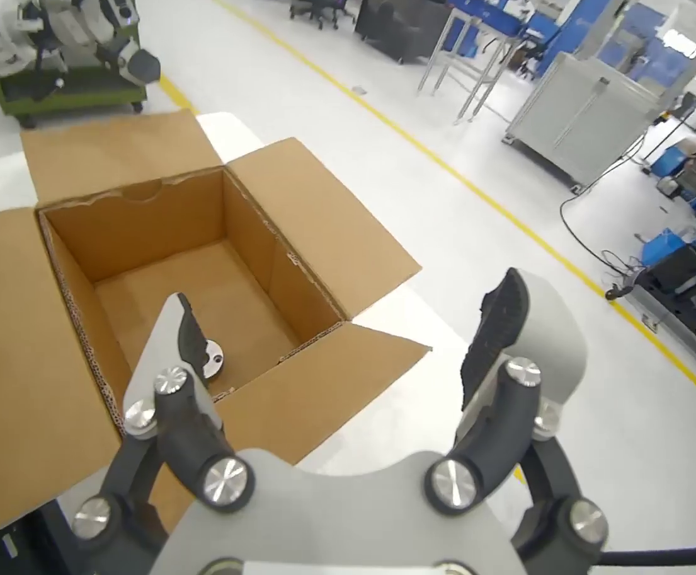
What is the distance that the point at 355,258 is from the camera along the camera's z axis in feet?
1.25

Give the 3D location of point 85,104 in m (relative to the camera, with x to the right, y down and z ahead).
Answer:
(-1.316, -0.910, 1.391)

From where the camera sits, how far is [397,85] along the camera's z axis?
3017 millimetres

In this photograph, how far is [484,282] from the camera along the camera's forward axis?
5.497 feet

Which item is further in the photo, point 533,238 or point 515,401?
point 533,238

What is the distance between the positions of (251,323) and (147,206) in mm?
220

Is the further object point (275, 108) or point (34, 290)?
point (275, 108)

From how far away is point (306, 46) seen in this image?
2852 mm

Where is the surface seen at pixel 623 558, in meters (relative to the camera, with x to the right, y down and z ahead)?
(0.486, 0.482, 0.473)

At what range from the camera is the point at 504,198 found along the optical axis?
2.30 metres

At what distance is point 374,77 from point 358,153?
1559mm

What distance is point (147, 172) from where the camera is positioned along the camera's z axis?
0.39 m

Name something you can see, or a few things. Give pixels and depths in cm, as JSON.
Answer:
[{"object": "disc", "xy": [214, 357], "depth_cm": 41.4}, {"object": "box", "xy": [149, 232], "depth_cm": 44.0}]

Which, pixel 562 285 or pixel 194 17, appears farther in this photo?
pixel 194 17

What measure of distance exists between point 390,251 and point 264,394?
22.6 cm

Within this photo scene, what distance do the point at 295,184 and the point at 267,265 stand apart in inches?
5.13

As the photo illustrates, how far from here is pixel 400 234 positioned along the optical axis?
1697 mm

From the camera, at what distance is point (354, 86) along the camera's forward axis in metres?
2.66
